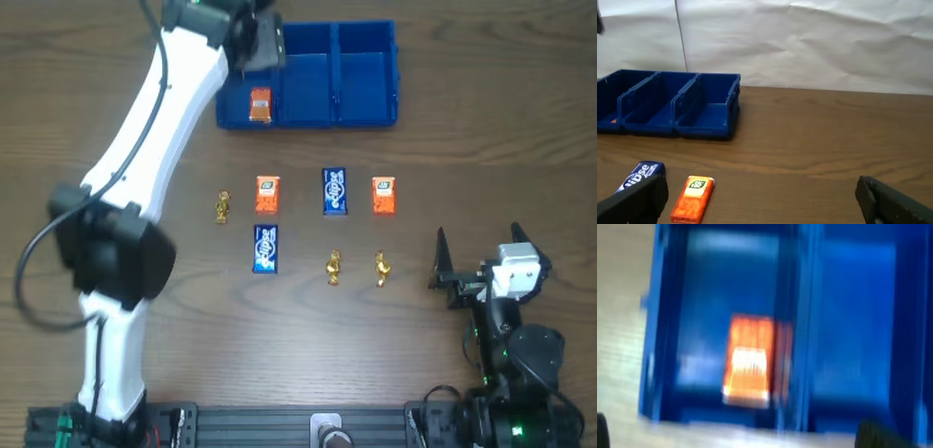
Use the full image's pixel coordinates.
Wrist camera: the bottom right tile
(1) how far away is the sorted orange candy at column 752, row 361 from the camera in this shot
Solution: 25.4 centimeters
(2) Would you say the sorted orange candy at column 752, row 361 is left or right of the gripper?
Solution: right
